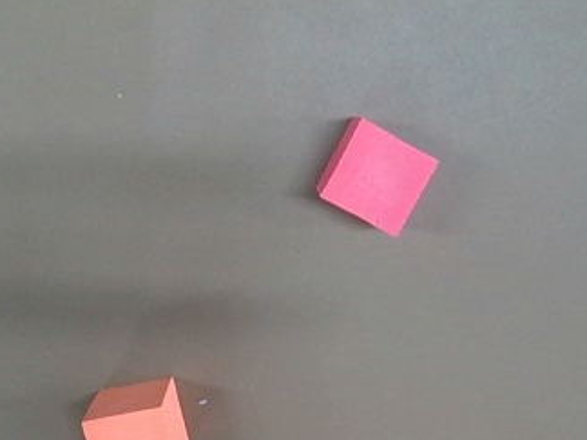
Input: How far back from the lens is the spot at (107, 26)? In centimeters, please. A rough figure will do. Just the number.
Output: 52
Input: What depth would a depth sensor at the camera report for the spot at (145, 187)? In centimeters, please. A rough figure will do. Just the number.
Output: 54
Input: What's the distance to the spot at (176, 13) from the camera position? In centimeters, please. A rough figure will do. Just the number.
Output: 52
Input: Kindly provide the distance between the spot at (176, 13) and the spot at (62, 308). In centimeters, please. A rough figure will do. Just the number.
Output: 24
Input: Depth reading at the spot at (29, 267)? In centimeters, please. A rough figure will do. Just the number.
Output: 55
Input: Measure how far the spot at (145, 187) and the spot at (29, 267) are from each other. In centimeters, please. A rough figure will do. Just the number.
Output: 11
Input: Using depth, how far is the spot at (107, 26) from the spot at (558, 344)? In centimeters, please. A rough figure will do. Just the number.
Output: 43
